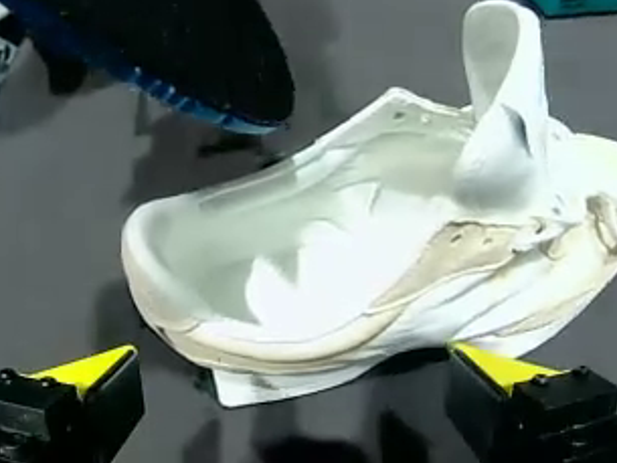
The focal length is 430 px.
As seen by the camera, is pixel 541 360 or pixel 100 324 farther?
pixel 100 324

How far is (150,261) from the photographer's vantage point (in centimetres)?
13.7

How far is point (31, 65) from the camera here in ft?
1.362

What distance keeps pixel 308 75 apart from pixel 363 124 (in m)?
0.192

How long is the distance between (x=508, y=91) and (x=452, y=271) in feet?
0.224

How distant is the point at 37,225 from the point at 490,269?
1.051 ft

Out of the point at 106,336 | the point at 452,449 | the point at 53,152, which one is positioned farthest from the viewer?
the point at 53,152

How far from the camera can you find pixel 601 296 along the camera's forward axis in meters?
0.223

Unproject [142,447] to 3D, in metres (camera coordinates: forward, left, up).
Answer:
(0.211, 0.093, -0.126)

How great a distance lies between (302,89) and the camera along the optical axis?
33.1 centimetres

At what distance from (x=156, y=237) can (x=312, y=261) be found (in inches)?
2.56

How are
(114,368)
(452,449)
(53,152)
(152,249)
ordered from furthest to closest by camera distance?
(53,152), (452,449), (152,249), (114,368)

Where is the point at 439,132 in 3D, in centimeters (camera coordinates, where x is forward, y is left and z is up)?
(17.3, -5.6, 4.1)

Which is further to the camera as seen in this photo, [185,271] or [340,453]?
[340,453]

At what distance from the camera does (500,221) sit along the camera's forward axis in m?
0.143

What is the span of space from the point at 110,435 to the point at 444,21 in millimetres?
410

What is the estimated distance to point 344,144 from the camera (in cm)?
17.7

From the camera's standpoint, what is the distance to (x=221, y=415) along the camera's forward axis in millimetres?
219

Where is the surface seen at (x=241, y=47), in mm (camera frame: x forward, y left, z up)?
(104, 17, 48)

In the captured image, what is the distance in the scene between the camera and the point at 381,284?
0.482 ft

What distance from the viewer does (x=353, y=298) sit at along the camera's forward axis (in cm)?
16.1

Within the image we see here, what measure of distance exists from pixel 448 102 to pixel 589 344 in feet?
0.669

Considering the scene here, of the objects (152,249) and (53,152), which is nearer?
(152,249)
